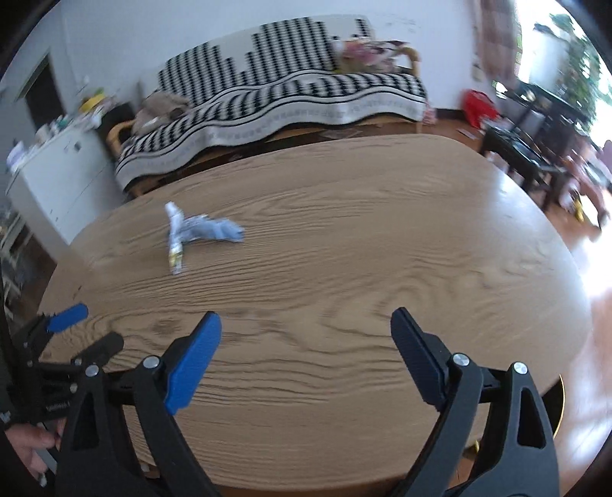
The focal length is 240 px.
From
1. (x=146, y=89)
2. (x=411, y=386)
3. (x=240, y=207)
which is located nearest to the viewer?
(x=411, y=386)

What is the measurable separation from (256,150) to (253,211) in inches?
31.14

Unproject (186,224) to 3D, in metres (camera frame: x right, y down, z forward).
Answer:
(-0.170, -0.038, 0.299)

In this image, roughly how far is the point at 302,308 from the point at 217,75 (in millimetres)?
1551

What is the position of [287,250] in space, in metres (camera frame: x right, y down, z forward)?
(-0.024, -0.001, 0.281)

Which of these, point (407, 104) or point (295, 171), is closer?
point (295, 171)

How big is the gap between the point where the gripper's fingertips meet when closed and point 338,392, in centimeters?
9.2

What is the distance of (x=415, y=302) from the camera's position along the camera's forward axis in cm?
20.6

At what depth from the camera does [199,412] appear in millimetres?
166

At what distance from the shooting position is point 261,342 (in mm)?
209

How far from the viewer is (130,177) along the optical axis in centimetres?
94.9

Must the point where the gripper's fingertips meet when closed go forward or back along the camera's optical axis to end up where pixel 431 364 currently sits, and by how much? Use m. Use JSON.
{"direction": "back", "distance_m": 0.059}

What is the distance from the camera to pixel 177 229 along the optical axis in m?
0.294

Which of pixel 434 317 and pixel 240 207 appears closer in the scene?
pixel 434 317

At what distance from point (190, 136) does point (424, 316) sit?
1107 mm

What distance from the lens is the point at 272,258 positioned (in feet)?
0.907

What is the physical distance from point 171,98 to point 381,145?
4.573 feet

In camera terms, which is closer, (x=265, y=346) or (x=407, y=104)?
(x=265, y=346)

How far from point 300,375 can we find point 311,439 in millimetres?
60

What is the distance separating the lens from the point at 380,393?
16.0 cm

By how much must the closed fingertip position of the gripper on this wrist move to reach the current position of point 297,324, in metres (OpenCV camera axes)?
(-0.010, 0.033, 0.087)

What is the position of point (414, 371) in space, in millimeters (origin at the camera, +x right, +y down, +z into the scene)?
(45, 50, 82)

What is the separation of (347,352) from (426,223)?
0.186 m

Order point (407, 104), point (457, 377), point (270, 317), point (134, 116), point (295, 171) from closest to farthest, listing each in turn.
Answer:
point (457, 377), point (270, 317), point (295, 171), point (407, 104), point (134, 116)

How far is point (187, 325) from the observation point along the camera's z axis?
0.762 feet

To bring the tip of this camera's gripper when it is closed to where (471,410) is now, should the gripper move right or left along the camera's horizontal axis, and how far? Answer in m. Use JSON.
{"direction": "right", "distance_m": 0.046}

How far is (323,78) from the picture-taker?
35.51 inches
